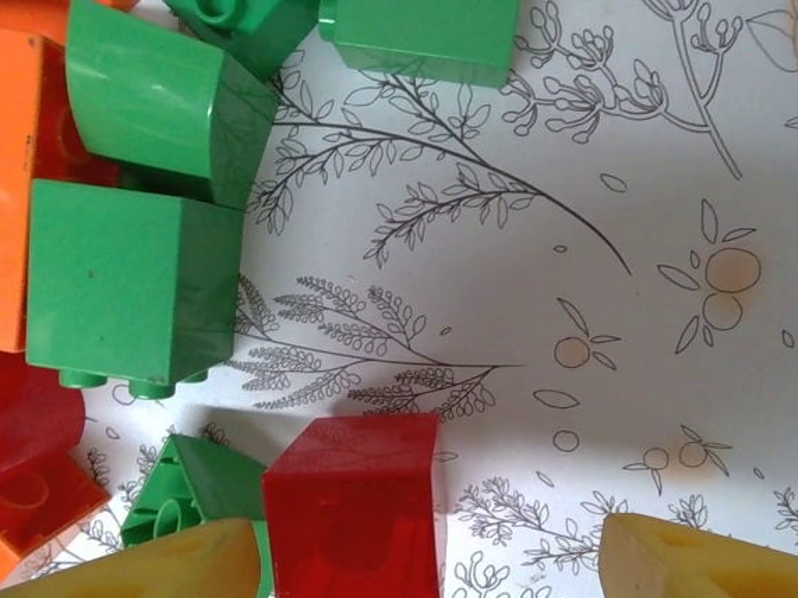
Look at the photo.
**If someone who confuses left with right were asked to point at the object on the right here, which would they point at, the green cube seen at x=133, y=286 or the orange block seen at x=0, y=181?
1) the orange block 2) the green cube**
1

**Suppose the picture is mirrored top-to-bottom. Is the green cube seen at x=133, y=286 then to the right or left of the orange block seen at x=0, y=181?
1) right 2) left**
1

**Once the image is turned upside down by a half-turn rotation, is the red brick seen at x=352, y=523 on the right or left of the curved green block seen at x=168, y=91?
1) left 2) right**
1

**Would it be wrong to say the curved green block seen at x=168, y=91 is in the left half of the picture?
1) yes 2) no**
2

